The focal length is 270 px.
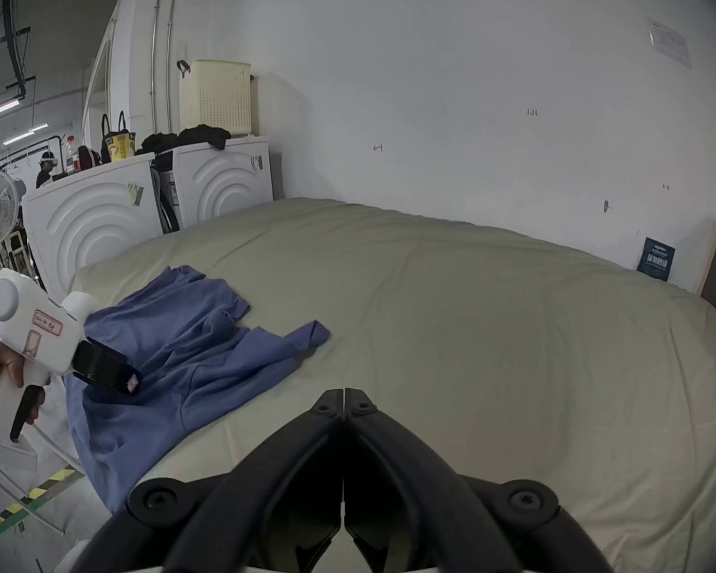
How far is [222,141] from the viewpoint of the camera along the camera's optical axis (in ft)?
3.253

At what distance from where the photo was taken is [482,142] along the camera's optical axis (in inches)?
33.70

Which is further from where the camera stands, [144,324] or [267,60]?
[267,60]

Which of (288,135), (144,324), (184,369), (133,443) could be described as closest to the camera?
(133,443)

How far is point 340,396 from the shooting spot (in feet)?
0.333

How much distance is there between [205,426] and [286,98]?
155.8 cm

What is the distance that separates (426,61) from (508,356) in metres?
1.107

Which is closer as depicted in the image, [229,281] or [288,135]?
[229,281]

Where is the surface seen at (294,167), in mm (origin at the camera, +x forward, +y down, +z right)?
(1386, -677, -357)

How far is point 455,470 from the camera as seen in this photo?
206 mm

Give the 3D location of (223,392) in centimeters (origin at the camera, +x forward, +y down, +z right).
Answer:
(27.9, 12.9, -16.0)

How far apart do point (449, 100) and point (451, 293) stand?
84.1 centimetres

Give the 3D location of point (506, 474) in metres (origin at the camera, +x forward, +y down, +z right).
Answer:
(0.193, 0.183, 0.147)

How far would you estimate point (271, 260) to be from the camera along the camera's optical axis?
0.613 metres

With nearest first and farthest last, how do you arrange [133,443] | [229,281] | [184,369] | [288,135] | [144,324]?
[133,443] → [184,369] → [144,324] → [229,281] → [288,135]

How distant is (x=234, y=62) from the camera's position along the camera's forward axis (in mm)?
1028

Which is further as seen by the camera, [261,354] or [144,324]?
[144,324]

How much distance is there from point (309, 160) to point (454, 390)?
1.351 m

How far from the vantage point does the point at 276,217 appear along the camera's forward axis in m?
0.937

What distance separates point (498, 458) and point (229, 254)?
2.333 ft

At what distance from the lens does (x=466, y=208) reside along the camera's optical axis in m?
1.006

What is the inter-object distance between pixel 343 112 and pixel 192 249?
930 mm

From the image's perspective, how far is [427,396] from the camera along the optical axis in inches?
11.34
